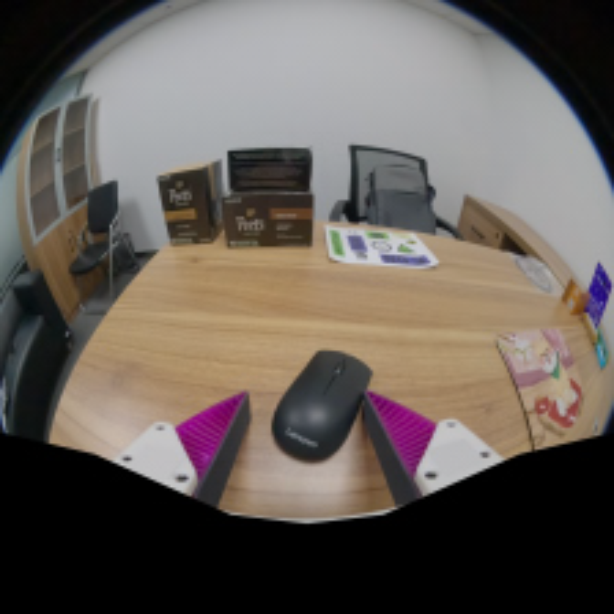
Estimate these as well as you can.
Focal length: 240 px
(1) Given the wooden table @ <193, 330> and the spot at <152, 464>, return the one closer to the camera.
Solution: spot at <152, 464>
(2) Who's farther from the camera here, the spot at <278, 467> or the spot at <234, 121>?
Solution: spot at <234, 121>
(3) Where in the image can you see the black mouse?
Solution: <322, 404>
